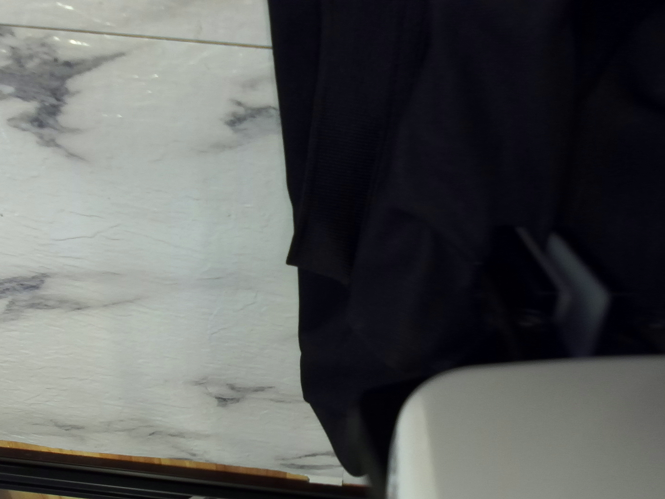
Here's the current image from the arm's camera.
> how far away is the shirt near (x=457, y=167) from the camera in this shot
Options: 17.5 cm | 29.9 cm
17.5 cm
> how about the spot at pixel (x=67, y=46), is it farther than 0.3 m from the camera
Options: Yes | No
No
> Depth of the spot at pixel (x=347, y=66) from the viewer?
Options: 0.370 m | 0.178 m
0.178 m
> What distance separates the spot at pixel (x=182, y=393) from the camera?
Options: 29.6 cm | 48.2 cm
29.6 cm
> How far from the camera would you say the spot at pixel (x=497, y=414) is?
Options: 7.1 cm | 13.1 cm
7.1 cm
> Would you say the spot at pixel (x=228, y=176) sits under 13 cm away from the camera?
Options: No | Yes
No
